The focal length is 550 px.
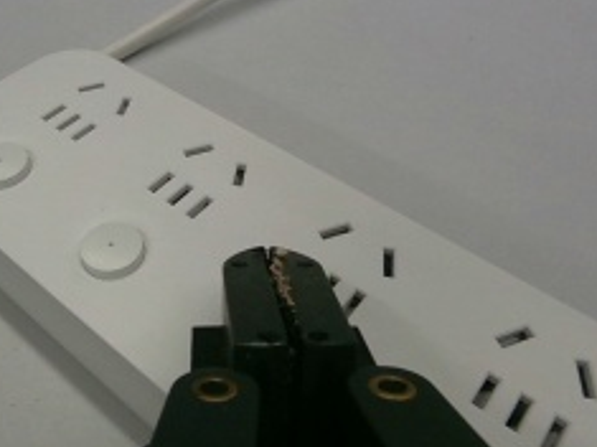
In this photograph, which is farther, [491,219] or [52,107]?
[491,219]

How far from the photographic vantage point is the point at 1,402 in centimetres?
12.3

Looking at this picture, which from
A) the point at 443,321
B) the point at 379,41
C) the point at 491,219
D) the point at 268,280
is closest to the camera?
the point at 268,280

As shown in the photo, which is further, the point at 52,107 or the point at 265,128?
the point at 265,128

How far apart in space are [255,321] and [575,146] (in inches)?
6.39

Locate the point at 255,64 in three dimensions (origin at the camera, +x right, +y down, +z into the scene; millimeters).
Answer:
(-17, -61, 215)

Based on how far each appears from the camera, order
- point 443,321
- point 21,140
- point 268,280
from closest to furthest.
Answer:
1. point 268,280
2. point 443,321
3. point 21,140

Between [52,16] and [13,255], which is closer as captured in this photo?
[13,255]

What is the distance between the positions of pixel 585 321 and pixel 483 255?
0.050m

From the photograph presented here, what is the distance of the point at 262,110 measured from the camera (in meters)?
0.199

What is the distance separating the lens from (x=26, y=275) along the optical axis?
11.5 centimetres

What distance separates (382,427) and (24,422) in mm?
99

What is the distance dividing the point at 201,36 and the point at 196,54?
1.3 cm

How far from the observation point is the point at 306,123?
19.7 centimetres

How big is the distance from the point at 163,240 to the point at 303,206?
33mm

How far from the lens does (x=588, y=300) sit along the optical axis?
16.1 centimetres

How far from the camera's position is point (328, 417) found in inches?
2.85

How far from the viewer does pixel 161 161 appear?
136 mm

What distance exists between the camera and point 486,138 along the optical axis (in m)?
0.199

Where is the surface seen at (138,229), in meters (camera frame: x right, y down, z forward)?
(-0.037, 0.001, 0.123)

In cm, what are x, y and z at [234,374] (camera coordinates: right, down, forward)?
(-0.8, 1.9, 6.8)

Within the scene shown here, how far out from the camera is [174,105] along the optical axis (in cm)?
15.0

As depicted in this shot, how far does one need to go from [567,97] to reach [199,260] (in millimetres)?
162
